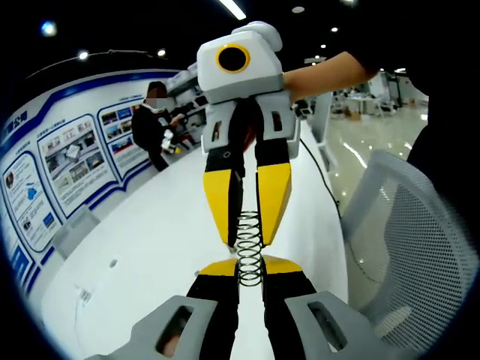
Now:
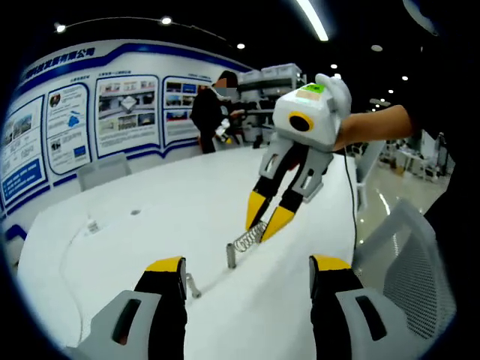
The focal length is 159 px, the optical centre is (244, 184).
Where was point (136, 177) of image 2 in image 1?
[105, 223]
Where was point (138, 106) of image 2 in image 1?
[82, 151]
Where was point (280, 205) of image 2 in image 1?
moved
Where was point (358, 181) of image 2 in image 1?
[318, 141]
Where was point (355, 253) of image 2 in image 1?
[342, 222]
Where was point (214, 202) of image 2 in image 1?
[179, 223]
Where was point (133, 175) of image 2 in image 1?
[102, 222]
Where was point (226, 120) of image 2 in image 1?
[167, 131]
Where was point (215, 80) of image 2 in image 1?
[145, 95]
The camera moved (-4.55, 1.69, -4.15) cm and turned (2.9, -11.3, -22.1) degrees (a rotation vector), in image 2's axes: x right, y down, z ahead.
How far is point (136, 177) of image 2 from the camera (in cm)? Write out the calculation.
In image 1: (105, 223)
Lens distortion: too large to triangulate
Estimated depth ≈ 80.5 cm
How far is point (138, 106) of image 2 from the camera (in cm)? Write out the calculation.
In image 1: (82, 151)
Lens distortion: too large to triangulate
Estimated depth ≈ 159.4 cm
